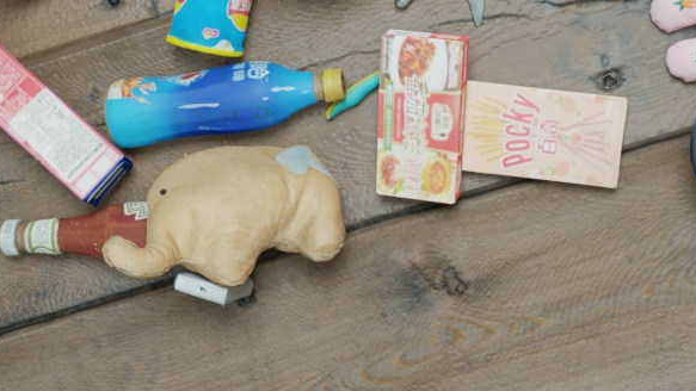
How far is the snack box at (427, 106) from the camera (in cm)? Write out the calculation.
Edges: (425, 32), (416, 200)
Real span parallel to the image plane ≈ 15.1 cm
Span in pixels = √((425 - 416)² + (200 - 32)²) = 168 px
Focal length ≈ 1100 px
Distance from the camera = focal length × real span / span in pixels = 1100 × 15.1 / 168 = 98.9 cm
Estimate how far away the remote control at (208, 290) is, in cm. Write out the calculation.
Edges: (173, 284), (252, 294)
Real span parallel to the image plane ≈ 7.3 cm
Span in pixels = √((252 - 173)² + (294 - 284)²) = 80 px
Distance from the camera = focal length × real span / span in pixels = 1100 × 7.3 / 80 = 100.4 cm
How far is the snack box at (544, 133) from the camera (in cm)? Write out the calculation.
Edges: (463, 125), (623, 142)
Real span parallel to the image plane ≈ 14.8 cm
Span in pixels = √((623 - 463)² + (142 - 125)²) = 161 px
Distance from the camera = focal length × real span / span in pixels = 1100 × 14.8 / 161 = 101.1 cm
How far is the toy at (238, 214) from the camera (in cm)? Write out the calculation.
Edges: (104, 243), (344, 241)
Real span parallel to the image plane ≈ 21.1 cm
Span in pixels = √((344 - 104)² + (243 - 241)²) = 240 px
Distance from the camera = focal length × real span / span in pixels = 1100 × 21.1 / 240 = 96.7 cm
